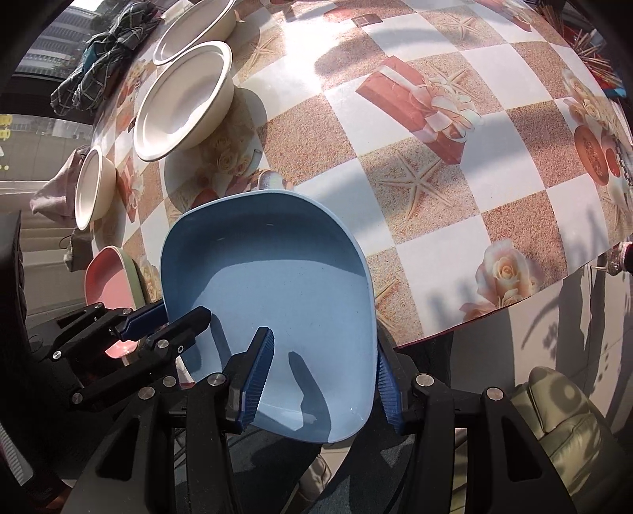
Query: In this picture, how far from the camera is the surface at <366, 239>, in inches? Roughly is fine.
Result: 6
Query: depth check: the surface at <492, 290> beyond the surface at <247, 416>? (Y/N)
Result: Y
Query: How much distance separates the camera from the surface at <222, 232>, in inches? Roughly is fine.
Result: 6
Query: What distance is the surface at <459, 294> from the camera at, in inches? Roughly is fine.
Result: 5
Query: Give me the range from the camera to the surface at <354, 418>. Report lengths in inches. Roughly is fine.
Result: 5
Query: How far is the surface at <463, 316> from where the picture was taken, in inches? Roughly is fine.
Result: 5
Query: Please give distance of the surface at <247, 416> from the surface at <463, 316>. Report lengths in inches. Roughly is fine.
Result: 5
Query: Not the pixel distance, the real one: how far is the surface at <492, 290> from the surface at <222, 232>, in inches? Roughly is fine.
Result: 7
